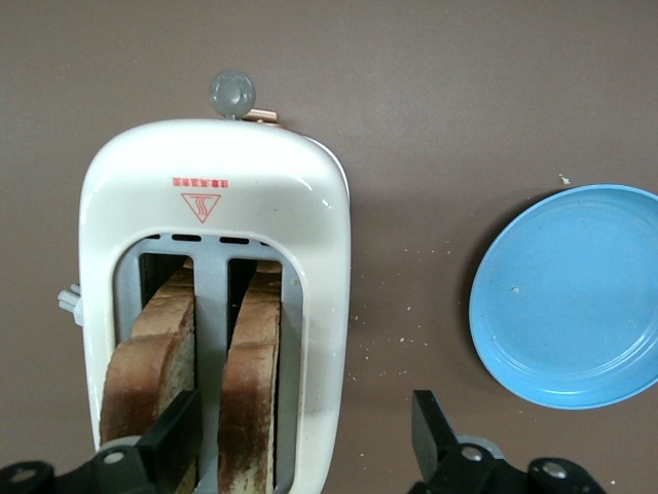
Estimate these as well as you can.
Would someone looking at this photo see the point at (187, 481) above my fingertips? no
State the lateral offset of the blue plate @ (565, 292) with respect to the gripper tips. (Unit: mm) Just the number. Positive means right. 215
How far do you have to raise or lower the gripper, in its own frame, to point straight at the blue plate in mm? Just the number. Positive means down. -10
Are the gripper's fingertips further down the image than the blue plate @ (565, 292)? yes
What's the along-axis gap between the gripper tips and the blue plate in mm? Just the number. 185
